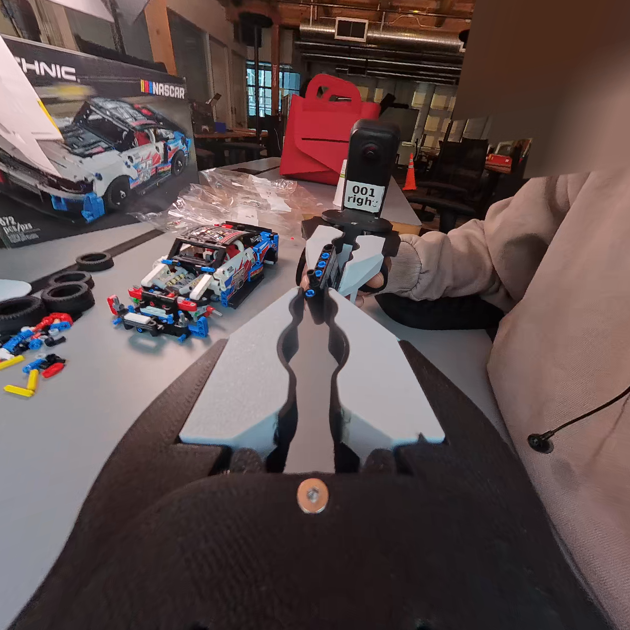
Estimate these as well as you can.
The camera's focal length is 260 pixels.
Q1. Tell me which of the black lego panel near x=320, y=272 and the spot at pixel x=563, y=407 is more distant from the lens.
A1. The spot at pixel x=563, y=407.

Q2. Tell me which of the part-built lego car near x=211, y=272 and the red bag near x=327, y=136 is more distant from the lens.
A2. The red bag.

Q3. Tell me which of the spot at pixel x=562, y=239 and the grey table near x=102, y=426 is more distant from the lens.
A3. The spot at pixel x=562, y=239.

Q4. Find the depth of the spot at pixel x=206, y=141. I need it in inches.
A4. Roughly 112.6 inches.

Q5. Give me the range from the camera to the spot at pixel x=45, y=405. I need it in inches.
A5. Roughly 8.3 inches.

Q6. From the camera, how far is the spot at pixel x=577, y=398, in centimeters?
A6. Roughly 19.3 centimeters.

